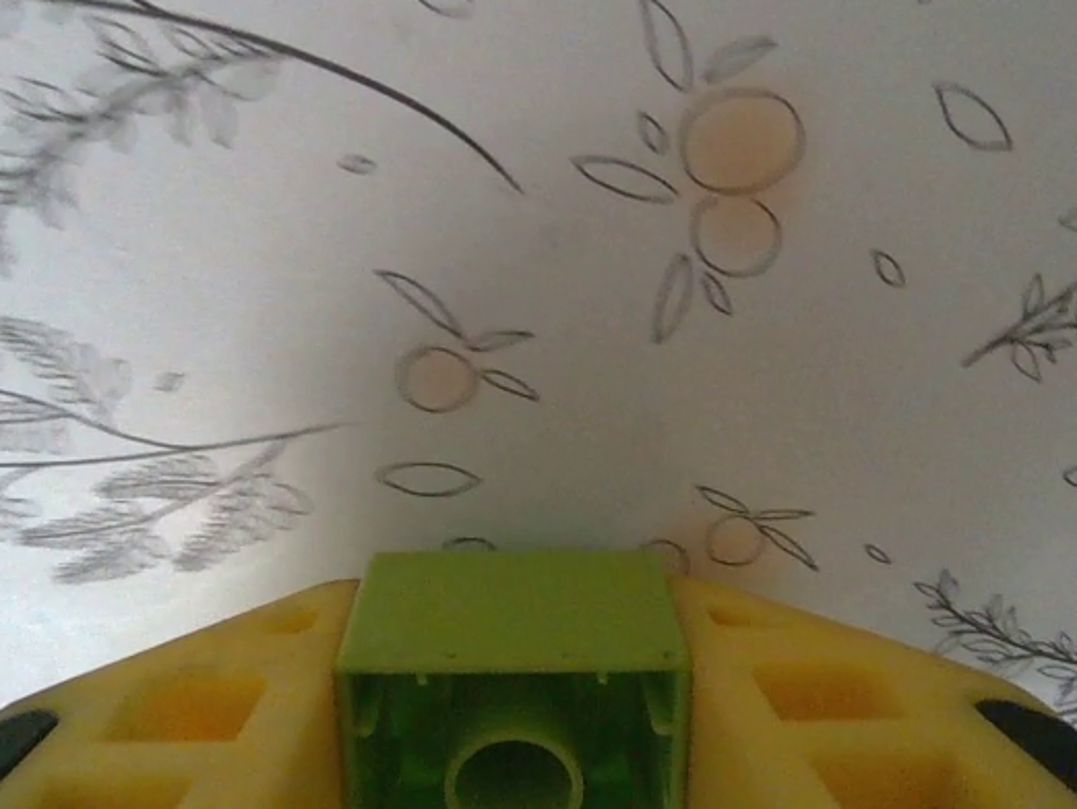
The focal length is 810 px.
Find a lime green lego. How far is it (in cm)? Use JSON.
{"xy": [493, 673], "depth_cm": 7.4}
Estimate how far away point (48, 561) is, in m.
0.100
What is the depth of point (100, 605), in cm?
10.1
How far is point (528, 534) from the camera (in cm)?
9.7
